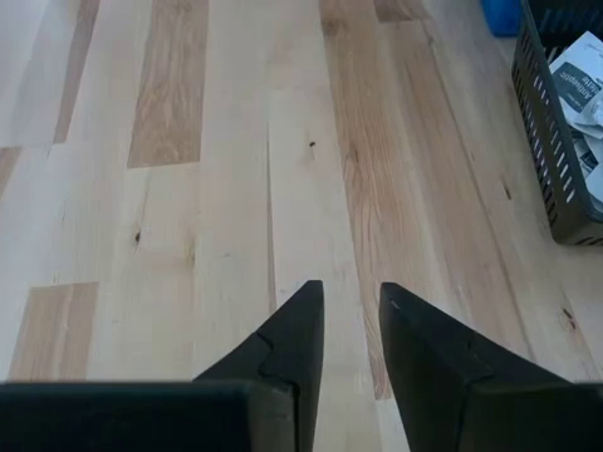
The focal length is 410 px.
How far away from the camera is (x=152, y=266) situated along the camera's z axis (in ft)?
0.73

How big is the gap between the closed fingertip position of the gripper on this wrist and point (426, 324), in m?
0.03

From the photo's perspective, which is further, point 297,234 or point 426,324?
point 297,234

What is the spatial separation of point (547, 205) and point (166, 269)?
0.681ft

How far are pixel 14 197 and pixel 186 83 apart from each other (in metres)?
0.13

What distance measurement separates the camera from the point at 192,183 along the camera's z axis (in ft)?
0.81

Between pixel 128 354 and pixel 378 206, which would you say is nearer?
pixel 128 354

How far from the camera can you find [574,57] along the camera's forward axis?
233 mm

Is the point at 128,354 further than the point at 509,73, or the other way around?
the point at 509,73

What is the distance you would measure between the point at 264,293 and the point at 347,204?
69mm

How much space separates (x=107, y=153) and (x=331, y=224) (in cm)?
14.9

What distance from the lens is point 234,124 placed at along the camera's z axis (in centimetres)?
26.5

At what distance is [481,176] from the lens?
0.769 ft

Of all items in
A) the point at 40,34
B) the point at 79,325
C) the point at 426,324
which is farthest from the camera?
the point at 40,34

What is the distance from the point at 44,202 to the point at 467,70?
283mm

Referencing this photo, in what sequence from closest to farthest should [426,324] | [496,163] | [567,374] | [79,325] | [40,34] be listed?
[426,324], [567,374], [79,325], [496,163], [40,34]

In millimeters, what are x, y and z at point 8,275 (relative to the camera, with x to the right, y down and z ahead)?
(-159, 27, 225)

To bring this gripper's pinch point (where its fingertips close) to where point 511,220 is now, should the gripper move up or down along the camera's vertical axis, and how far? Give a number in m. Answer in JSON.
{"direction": "up", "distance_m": 0.023}

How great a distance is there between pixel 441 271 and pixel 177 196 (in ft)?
0.51

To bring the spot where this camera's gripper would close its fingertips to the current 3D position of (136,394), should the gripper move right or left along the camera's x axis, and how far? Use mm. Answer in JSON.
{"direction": "left", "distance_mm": 29}

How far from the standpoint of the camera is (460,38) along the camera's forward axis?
0.29 meters

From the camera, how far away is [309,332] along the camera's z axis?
7.5cm

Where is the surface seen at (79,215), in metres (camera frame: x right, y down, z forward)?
(-0.128, -0.006, 0.240)

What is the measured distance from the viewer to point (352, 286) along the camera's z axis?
0.21 m

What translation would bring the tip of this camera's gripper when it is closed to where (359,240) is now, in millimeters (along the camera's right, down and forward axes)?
(17, -12, 112)

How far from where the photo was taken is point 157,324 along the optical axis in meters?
0.21

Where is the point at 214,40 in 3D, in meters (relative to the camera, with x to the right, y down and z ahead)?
(-0.064, -0.137, 0.305)
